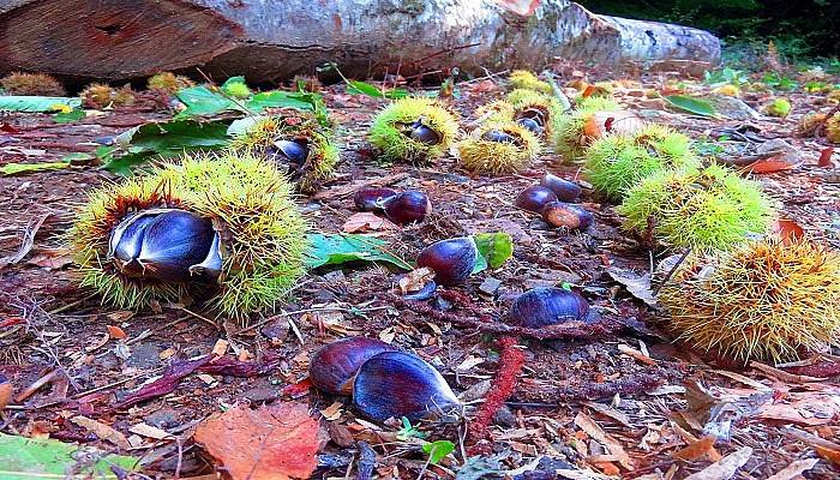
**I'm about to grab the red twig at pixel (499, 387). How wide is it?**
From the image, the width of the red twig at pixel (499, 387) is estimated at 0.6 centimeters.

**The green leaf at pixel (165, 142) or the dark purple chestnut at pixel (401, 389), which one's closer?**
Between the dark purple chestnut at pixel (401, 389) and the green leaf at pixel (165, 142), the one that comes first in depth is the dark purple chestnut.

**What distance is the red twig at pixel (499, 387) from the camera at?**
The range from the camera to the red twig at pixel (499, 387) is 29.2 centimeters.

